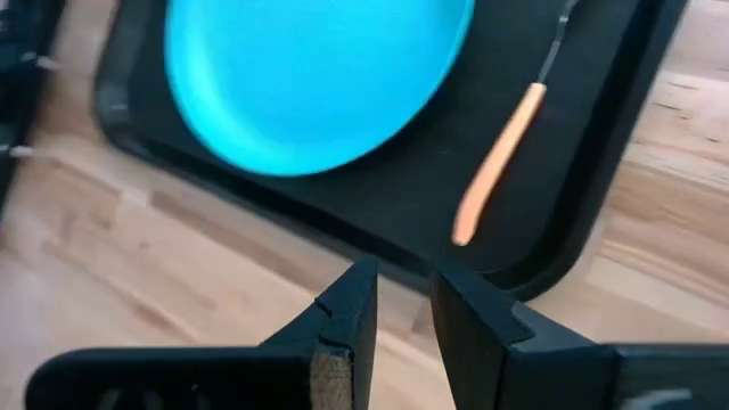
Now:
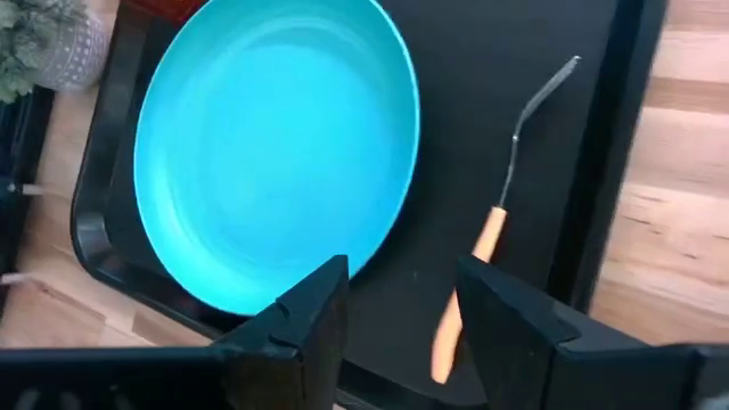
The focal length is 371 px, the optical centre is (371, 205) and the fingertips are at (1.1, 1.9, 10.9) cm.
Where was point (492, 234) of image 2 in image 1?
[527, 110]
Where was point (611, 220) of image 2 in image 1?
[640, 108]
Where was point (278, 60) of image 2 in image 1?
out of view
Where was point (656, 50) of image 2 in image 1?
out of view
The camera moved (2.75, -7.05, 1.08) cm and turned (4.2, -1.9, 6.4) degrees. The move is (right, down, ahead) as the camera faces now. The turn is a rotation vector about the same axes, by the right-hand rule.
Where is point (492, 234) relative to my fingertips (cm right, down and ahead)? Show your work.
Match in image 1: (527, 110)
Lens distortion: small
With the camera's turn undone = (527, 110) rotated by (-4.2, 1.9, -6.4) degrees = (529, 120)
Parallax in y = 120 − 234 = -114 px
Pixels from centre = 120 − 205 = -85 px
Depth = (focal length × move down − pixels from centre × move ahead) / parallax = (371 × (-7.05) − (-85) × 1.08) / (-114) = (-2615.55 − (-91.8)) / (-114) = -2523.75 / (-114) = 22.1 cm
Right of the camera = (x − centre x) × depth / focal length = (492 − 371) × 22.1 / 371 = 7.2 cm
Down from the camera = (y − centre y) × depth / focal length = (234 − 205) × 22.1 / 371 = 1.7 cm
Offset = (right, down, depth) − fingertips = (7.2, 1.7, 22.1) − (1.1, 1.9, 10.9) = (6.1, -0.2, 11.2) cm
Between the fingers? no
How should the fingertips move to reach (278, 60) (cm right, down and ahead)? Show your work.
Match in image 1: out of view, so can't triangulate
Depth ≈ 29.9 cm
Right of the camera = (x − centre x) × depth / focal length = (278 − 371) × 29.9 / 371 = -7.5 cm
Down from the camera = (y − centre y) × depth / focal length = (60 − 205) × 29.9 / 371 = -11.7 cm
Offset = (right, down, depth) − fingertips = (-7.5, -11.7, 29.9) − (1.1, 1.9, 10.9) = (-8.6, -13.6, 19.0) cm
Between the fingers? no
